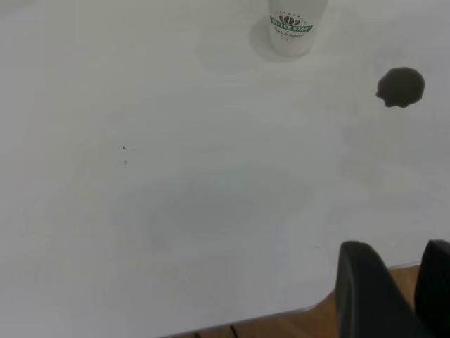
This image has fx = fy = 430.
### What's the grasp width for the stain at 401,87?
Approximately 0.061 m

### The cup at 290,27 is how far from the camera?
Approximately 0.546 m

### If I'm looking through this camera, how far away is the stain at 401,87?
Approximately 0.571 m

